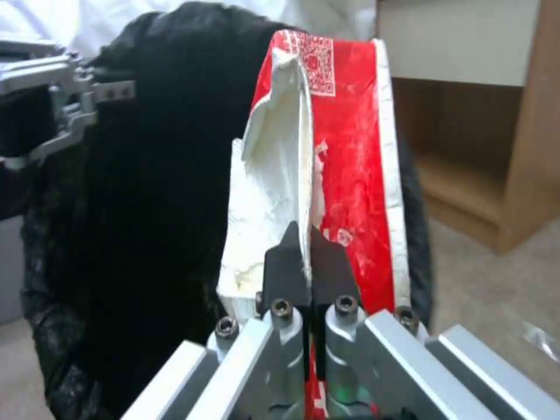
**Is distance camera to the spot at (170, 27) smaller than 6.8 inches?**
no

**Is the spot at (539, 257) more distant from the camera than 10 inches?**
yes

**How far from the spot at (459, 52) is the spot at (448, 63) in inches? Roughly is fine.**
1 inch

